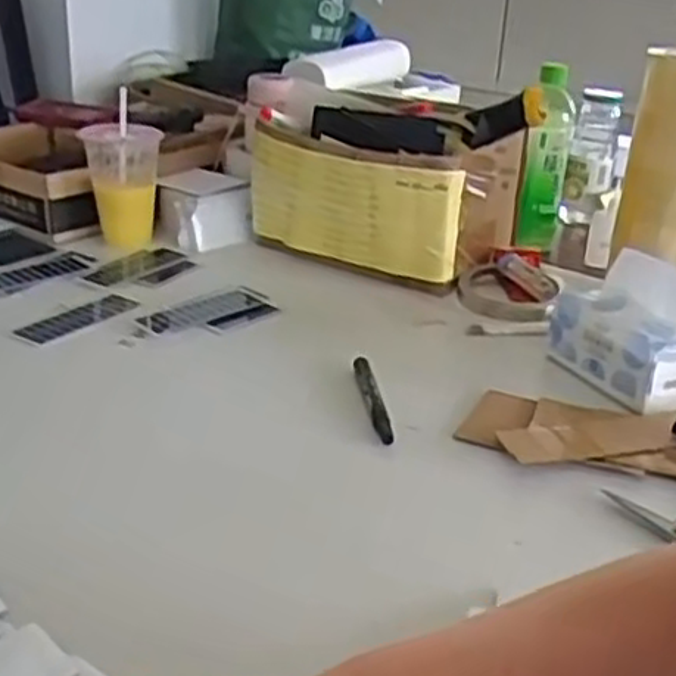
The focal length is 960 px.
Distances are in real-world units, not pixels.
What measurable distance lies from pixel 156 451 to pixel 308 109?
0.520 meters

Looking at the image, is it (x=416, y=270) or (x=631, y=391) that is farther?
(x=416, y=270)

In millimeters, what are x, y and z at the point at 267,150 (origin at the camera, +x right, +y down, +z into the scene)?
(-75, -198, 1050)

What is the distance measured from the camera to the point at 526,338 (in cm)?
90.8

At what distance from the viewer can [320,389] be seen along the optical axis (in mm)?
801

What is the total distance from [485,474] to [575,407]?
144mm

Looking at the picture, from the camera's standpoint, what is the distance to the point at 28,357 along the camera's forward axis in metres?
0.830

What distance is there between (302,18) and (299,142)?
646 millimetres

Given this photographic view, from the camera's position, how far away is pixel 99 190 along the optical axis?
1.059m

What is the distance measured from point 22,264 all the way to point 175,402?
328 mm

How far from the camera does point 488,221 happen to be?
1.050 meters

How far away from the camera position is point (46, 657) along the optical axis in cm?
49.1

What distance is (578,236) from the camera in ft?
4.013

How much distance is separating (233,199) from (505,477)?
559 millimetres

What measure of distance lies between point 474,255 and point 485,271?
0.067 feet

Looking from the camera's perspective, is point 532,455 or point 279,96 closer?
point 532,455

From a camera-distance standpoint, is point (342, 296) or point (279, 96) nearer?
point (342, 296)

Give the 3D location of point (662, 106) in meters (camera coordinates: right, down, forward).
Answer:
(0.314, -0.222, 0.946)

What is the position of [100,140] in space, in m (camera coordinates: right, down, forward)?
(-0.249, -0.206, 1.043)

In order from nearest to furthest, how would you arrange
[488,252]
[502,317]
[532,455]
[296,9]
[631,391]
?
[532,455], [631,391], [502,317], [488,252], [296,9]

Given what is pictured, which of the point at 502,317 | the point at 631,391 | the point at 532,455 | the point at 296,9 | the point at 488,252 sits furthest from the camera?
the point at 296,9

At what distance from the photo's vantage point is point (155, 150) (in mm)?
1039

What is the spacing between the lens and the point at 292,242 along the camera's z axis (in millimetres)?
1062
